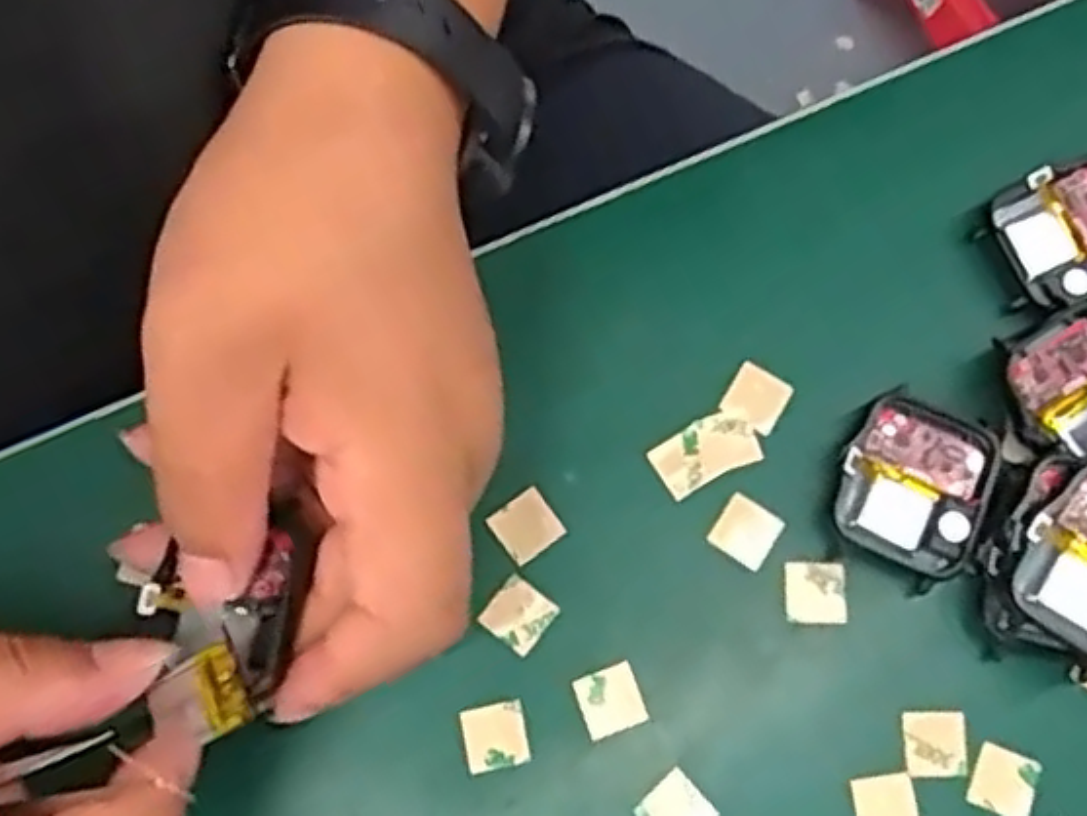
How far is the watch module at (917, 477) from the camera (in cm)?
30.3
